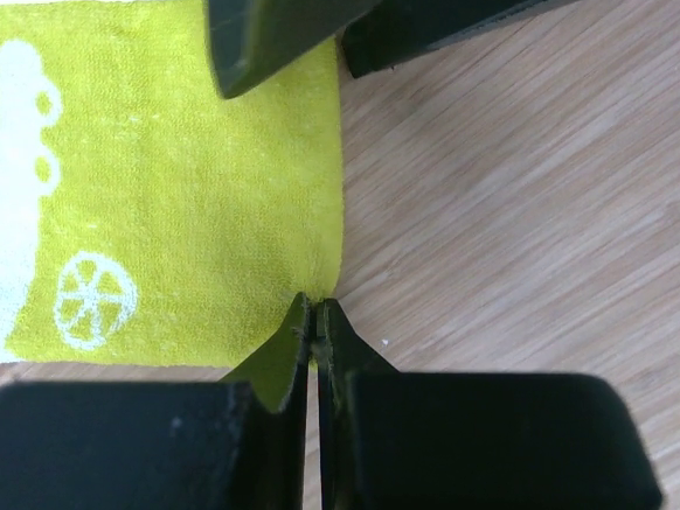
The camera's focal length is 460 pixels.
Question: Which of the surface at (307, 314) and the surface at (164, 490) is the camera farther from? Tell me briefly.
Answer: The surface at (307, 314) is the more distant one.

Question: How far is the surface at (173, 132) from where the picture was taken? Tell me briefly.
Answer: Depth: 15cm.

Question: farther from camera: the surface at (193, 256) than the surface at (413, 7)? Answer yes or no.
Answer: Yes

